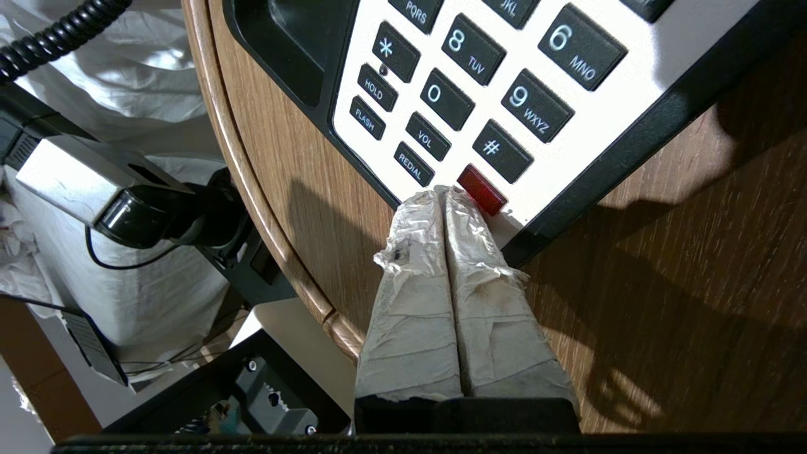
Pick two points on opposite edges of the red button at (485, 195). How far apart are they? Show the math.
True size: about 1.4 cm
Endpoints: (462, 172), (500, 209)
Size in pixels = sqrt((500 - 462)^2 + (209 - 172)^2) = 53 px
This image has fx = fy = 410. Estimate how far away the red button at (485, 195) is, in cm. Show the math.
Depth = focal length * true size / size in pixels = 410 * 1.4 / 53 = 10.8 cm
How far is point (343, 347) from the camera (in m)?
0.250
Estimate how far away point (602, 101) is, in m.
0.079
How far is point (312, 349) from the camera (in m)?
0.281
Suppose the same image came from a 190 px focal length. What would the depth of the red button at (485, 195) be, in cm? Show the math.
Depth = focal length * true size / size in pixels = 190 * 1.4 / 53 = 5.0 cm
